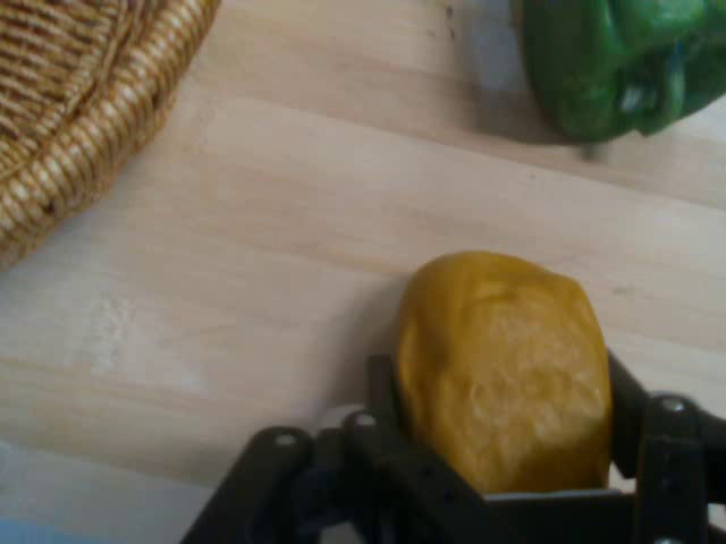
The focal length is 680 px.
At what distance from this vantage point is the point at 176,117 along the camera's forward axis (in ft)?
0.75

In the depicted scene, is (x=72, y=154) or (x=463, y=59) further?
(x=463, y=59)

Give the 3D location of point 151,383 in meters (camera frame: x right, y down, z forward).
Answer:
(-0.065, 0.035, 0.211)

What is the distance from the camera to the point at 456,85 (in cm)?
24.0

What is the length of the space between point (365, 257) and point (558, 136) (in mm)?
81

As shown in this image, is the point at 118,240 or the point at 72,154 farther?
the point at 118,240

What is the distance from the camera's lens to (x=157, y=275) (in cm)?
21.8

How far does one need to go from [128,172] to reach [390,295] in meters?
0.09

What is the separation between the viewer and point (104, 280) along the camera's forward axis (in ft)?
0.71

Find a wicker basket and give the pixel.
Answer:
(68, 126)

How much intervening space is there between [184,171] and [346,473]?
0.425 feet

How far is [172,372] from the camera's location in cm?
21.2

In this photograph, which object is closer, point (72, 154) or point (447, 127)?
point (72, 154)

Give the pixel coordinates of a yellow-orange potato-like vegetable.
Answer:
[505,367]

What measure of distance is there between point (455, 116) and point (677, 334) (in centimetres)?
10.4

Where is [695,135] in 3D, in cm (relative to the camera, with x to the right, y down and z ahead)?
(11.7, -4.8, 24.5)

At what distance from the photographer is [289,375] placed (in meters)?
0.21

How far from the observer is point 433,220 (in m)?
0.23

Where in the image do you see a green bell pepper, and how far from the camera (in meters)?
(613, 62), 0.197 meters

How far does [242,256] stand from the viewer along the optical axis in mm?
221
